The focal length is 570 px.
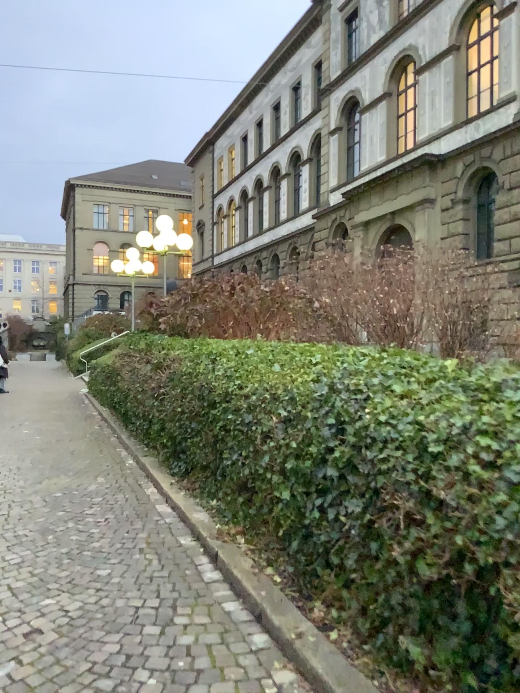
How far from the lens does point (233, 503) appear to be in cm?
420

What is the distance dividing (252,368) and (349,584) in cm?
221

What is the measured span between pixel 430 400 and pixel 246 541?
1.77 meters

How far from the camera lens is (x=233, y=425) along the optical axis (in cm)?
441

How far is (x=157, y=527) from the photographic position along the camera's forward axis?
14.3ft

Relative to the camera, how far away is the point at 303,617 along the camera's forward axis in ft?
9.30

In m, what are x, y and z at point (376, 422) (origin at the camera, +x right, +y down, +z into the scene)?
(0.57, 0.40, 2.77)

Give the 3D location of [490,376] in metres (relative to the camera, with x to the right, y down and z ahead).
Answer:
(1.08, 0.17, 2.68)

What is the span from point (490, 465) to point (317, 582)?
1345 mm

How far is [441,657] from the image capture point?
208cm

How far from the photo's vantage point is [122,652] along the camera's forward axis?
105 inches

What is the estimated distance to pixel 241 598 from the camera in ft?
10.4

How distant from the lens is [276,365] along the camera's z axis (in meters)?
4.35

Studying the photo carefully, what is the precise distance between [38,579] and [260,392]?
6.03 feet

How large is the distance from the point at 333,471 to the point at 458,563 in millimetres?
993

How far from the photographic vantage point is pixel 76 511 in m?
4.74

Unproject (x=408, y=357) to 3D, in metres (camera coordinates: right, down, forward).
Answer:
(0.89, 0.11, 3.39)

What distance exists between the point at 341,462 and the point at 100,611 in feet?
4.95
